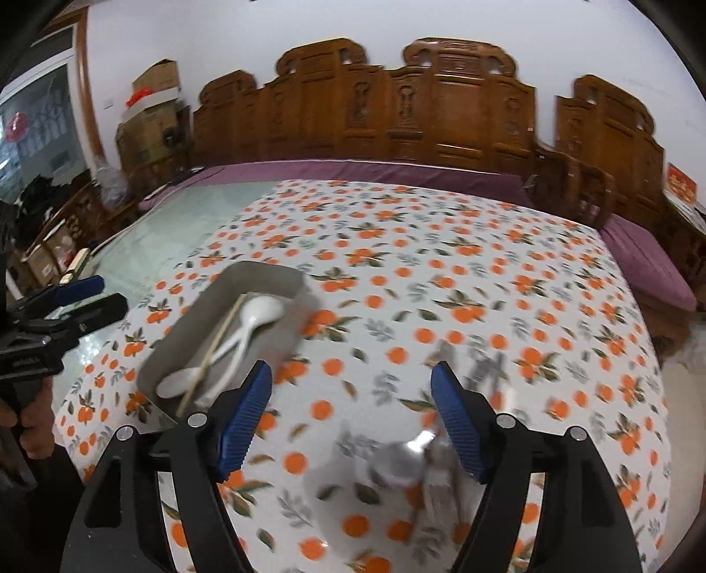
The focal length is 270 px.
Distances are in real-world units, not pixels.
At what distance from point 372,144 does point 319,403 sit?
122.0 centimetres

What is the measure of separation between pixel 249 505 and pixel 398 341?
0.223 meters

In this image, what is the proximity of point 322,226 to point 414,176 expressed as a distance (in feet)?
2.138

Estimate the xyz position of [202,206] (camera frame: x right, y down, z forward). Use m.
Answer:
(-0.429, -0.264, 0.667)

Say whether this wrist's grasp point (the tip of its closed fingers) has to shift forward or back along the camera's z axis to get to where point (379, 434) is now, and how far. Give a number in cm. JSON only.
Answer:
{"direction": "forward", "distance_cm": 8.7}

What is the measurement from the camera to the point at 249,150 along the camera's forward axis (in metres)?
1.387

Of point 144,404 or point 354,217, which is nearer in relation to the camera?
point 144,404

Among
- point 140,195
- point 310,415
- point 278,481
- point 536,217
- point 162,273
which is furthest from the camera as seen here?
point 140,195

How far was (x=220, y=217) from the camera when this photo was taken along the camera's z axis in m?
0.579

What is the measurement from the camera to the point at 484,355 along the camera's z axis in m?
0.263

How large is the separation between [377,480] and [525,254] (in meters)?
0.401

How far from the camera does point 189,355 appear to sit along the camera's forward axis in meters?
0.280

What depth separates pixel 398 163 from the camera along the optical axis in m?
1.080

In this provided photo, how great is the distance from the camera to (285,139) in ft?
4.207

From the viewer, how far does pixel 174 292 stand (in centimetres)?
38.3

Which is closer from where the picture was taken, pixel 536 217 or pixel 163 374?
pixel 163 374

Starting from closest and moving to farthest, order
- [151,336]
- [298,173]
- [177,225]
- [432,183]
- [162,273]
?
[151,336] < [162,273] < [177,225] < [432,183] < [298,173]

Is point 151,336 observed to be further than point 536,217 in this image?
No

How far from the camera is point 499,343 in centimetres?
27.0

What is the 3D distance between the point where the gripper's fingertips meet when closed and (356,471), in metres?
0.126

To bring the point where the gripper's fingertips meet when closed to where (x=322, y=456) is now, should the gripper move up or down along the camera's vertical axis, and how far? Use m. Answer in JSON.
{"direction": "down", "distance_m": 0.100}

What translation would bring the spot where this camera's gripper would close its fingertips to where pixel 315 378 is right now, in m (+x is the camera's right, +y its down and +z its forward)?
(-0.037, 0.045, 0.134)

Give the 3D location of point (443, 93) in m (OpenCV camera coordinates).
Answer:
(0.406, -0.900, 0.895)

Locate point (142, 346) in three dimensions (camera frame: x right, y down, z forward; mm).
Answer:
(-302, 71, 302)

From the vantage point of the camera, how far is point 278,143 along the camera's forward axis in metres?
1.305

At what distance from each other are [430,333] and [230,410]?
251 mm

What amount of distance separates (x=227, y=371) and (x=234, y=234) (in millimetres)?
325
